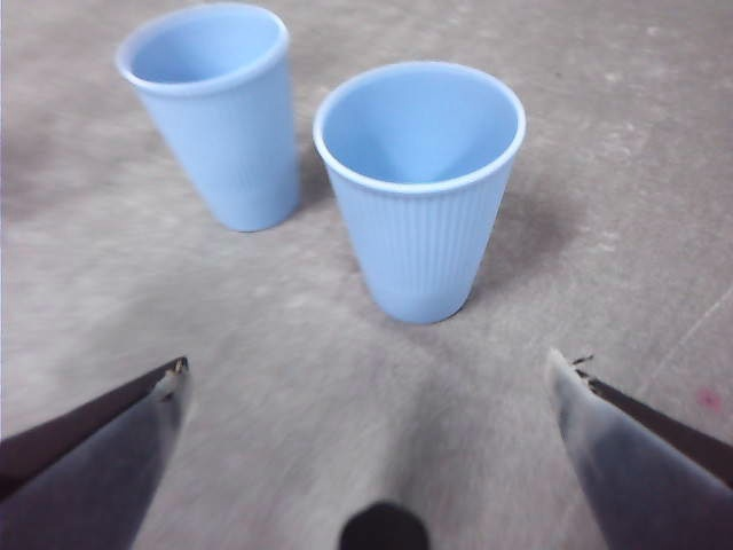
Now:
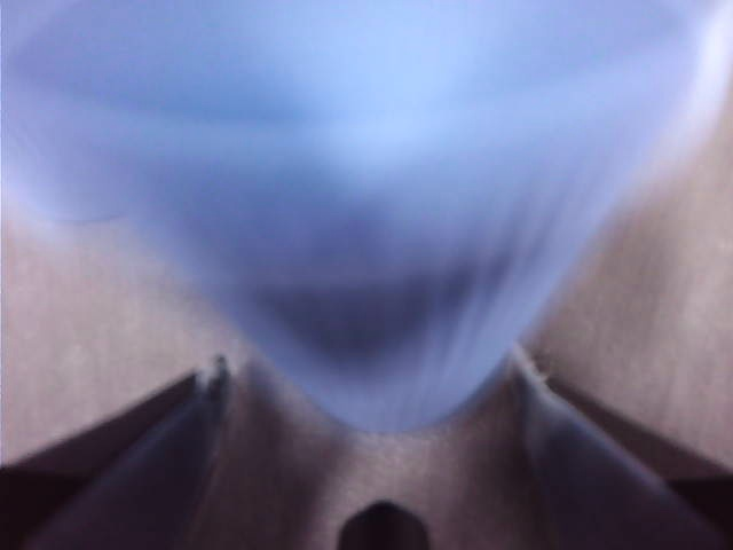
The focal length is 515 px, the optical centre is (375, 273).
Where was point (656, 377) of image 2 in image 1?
[546, 278]
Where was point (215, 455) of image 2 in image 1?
on the gripper
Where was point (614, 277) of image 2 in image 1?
[530, 235]
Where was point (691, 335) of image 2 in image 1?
[566, 259]
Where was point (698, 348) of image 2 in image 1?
[568, 265]
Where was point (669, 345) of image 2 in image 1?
[554, 264]
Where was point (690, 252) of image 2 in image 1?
[571, 221]
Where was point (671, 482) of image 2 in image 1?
on the gripper
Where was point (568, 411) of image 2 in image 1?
on the gripper
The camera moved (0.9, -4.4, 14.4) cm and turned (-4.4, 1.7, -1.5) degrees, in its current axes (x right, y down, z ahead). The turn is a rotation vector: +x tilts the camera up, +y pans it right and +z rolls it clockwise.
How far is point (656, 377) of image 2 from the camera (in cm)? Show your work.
Match in image 1: (546, 278)
Lens distortion: small
Without the rotation = (546, 278) rotated by (4.4, -1.7, 1.5) degrees = (530, 243)
Parallax in y = 243 - 377 = -134 px
Pixels from centre = 243 - 273 = -30 px
Depth = (focal length * move down - pixels from centre * move ahead) / parallax = (515 * (-4.4) - (-30) * 14.4) / (-134) = (-2266 - (-432)) / (-134) = -1834 / (-134) = 13.7 cm
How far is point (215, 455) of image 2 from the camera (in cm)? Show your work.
Match in image 1: it moves with the camera, so can't triangulate
Estimated depth ≈ 11.1 cm
